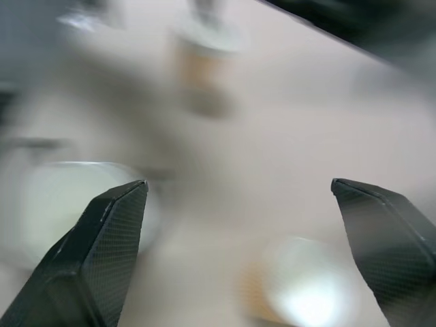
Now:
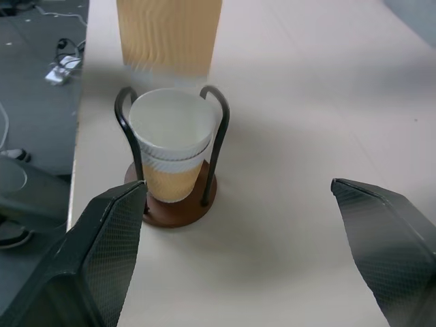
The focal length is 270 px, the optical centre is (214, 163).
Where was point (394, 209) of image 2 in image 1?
on the gripper
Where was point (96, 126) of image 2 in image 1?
[31, 133]
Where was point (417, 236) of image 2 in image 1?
on the gripper
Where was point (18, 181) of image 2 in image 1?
out of view
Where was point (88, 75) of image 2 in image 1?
[56, 64]
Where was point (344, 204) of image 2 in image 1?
on the gripper
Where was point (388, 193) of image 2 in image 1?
on the gripper
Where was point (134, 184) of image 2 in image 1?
on the gripper
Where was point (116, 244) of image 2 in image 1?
on the gripper
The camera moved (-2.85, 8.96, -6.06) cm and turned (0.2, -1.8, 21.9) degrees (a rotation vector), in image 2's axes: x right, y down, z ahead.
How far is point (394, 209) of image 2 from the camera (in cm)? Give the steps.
Match in image 1: it moves with the camera, so can't triangulate
Depth ≈ 7.1 cm
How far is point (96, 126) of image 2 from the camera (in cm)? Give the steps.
Match in image 1: (31, 133)
Lens distortion: small
Without the rotation = (31, 133) rotated by (-0.2, 1.8, -21.9) degrees = (45, 202)
Shift in y = 202 − 126 = 76 px
Pixels from centre = 202 − 163 = 39 px
Depth = (focal length × move down − pixels from centre × move ahead) ÷ shift = (270 × 8.96 − 39 × (-6.06)) ÷ 76 = (2419.2 − (-236.34)) ÷ 76 = 2655.54 ÷ 76 = 34.9 cm
